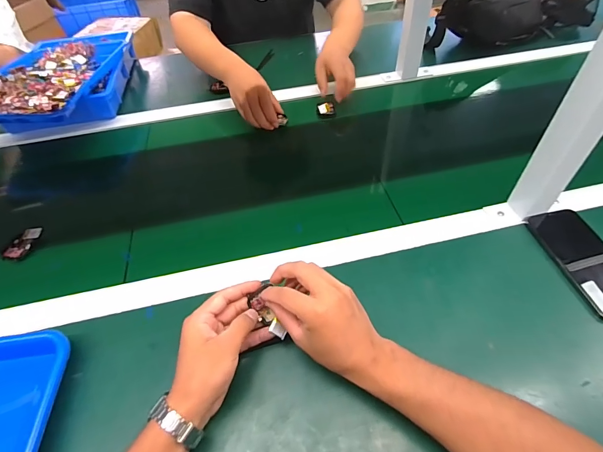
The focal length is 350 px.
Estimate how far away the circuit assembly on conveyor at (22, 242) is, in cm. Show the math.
Edges: (7, 260), (40, 227)
True size ≈ 7.2 cm
Size in pixels = √((40 − 7)² + (260 − 227)²) = 47 px
Depth = focal length × true size ÷ size in pixels = 350 × 7.2 ÷ 47 = 53.6 cm
